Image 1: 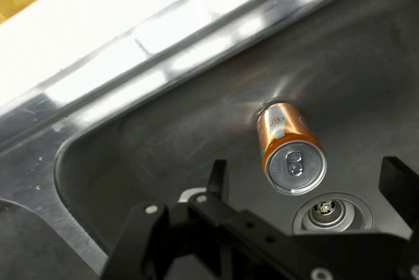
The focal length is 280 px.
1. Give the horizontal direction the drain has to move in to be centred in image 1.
Left
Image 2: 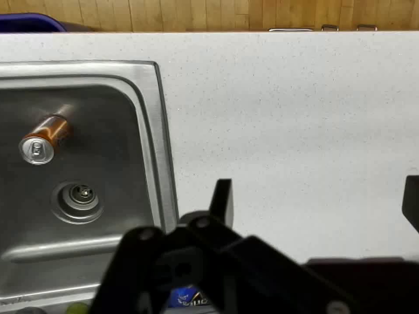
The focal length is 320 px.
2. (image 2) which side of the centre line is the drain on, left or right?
Left
